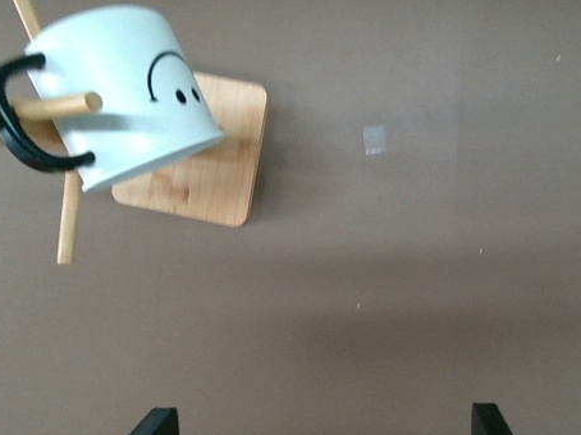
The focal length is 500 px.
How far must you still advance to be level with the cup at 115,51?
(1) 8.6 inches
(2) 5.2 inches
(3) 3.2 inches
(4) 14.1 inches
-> (2) 5.2 inches
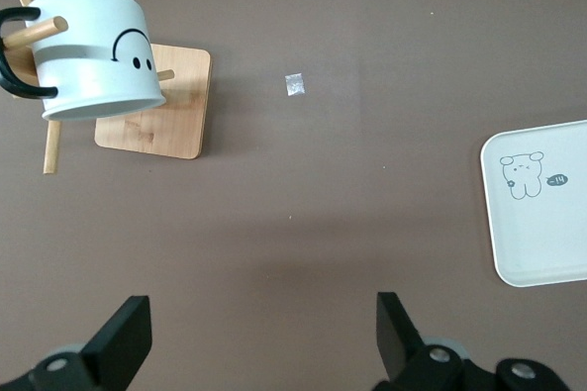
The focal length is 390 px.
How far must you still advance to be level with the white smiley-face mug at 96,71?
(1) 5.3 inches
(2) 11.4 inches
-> (1) 5.3 inches
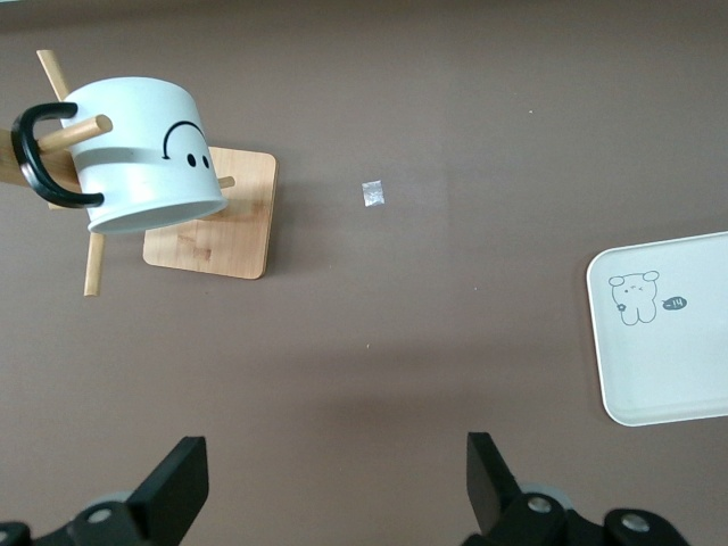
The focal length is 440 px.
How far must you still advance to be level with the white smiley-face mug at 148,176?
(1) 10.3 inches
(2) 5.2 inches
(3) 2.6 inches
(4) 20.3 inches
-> (2) 5.2 inches
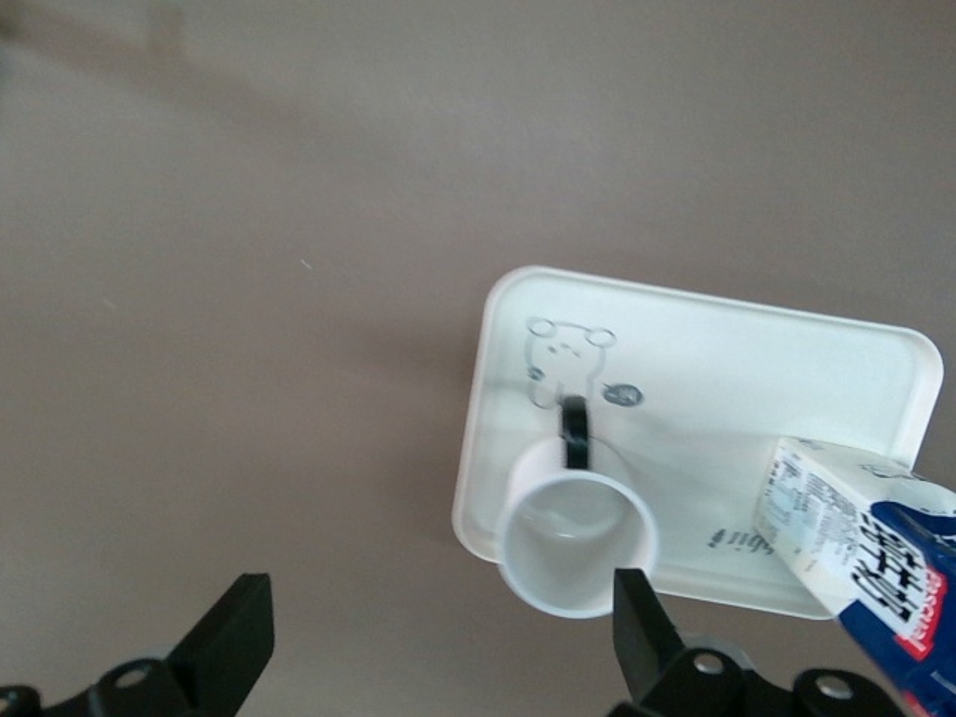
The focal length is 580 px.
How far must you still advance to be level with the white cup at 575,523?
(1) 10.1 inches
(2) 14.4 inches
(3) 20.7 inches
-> (1) 10.1 inches
